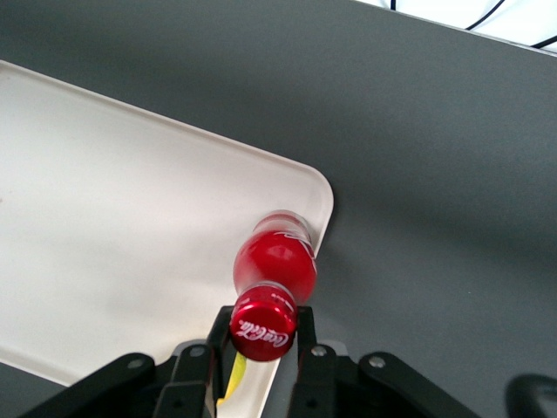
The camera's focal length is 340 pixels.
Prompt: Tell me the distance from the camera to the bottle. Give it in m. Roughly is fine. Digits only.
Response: 0.19

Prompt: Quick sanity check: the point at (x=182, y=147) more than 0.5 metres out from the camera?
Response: No

